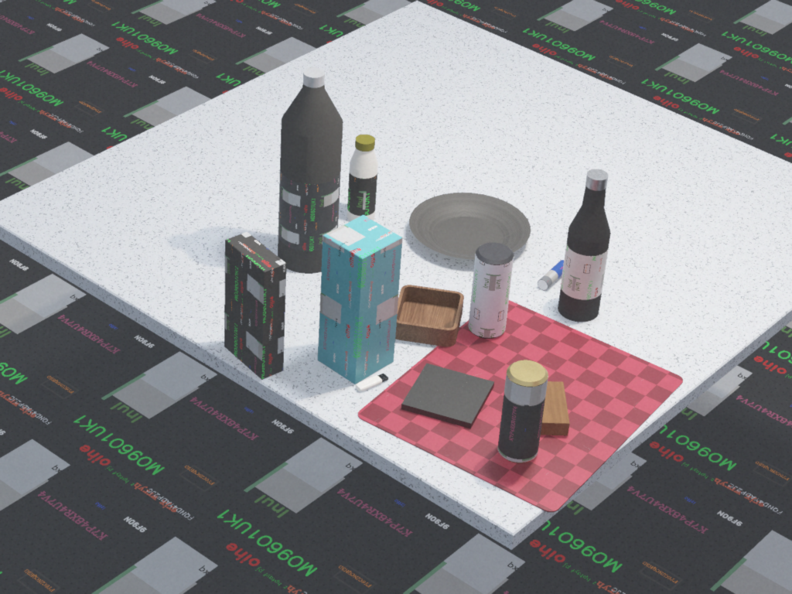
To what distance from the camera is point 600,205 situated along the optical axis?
8.493ft

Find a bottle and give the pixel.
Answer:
(363, 179)

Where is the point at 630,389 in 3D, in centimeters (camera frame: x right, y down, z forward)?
(32.2, 12.7, 255.9)

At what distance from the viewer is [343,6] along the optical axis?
5.117 metres

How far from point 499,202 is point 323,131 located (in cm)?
39.5

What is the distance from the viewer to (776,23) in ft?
17.023

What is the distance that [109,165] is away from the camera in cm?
295.4

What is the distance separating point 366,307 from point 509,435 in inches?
10.20

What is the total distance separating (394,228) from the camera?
9.368 feet

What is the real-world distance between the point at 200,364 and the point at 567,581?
911mm

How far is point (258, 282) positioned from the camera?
2.448 metres

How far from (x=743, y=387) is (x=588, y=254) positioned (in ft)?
4.300

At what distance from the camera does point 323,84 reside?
8.544 ft

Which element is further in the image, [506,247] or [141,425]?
[141,425]

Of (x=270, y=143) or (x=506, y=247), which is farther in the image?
(x=270, y=143)

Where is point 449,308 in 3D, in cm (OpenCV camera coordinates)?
(7.7, 1.7, 268.3)

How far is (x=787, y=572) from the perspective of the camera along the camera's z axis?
338.2 centimetres

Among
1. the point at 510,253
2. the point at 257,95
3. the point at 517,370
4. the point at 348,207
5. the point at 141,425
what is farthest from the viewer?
the point at 141,425

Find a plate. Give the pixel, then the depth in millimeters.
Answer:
(468,223), 2871 millimeters
